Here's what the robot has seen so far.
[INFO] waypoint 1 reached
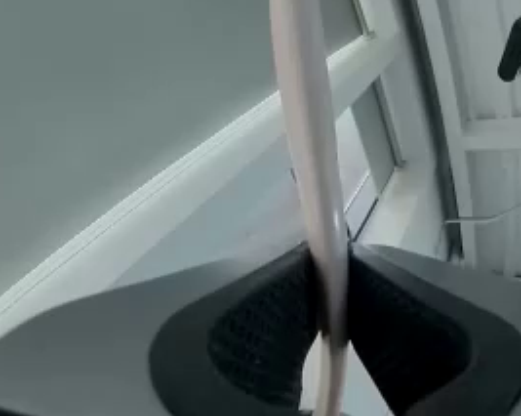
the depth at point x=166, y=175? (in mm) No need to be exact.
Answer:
806 mm
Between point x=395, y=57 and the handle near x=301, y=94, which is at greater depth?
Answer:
Point x=395, y=57
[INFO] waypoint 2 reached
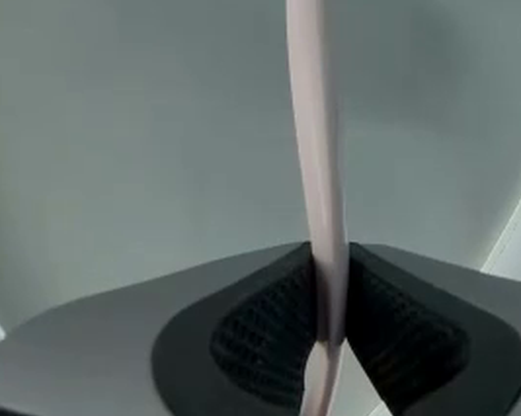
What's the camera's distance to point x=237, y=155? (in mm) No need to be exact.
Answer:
293 mm
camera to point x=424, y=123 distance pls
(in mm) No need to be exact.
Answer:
348 mm
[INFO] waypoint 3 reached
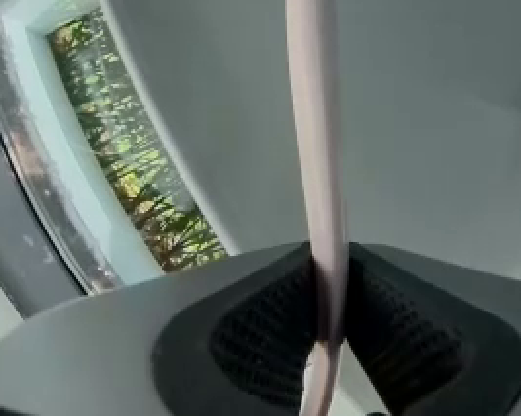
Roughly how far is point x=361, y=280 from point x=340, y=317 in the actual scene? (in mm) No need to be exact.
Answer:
21 mm
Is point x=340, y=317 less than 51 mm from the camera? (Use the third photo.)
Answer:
Nope
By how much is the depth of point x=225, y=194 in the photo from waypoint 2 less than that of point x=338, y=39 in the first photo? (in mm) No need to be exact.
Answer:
908 mm
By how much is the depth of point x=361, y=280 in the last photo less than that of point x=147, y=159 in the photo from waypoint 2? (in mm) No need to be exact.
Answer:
174 mm
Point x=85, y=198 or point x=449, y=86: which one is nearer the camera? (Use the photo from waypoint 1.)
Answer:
Point x=85, y=198
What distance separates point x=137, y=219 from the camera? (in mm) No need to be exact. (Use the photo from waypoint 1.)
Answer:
709 mm
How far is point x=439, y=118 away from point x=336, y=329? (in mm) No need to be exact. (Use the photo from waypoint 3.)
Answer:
234 mm
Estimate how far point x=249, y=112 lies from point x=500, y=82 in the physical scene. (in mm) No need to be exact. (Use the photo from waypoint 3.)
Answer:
283 mm
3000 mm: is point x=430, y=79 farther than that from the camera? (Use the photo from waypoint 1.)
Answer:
Nope
